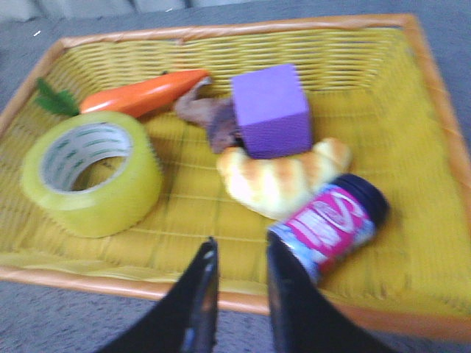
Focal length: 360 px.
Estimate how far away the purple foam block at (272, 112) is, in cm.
30.2
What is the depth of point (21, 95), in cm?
37.3
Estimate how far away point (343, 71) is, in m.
0.376
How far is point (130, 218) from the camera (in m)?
0.317
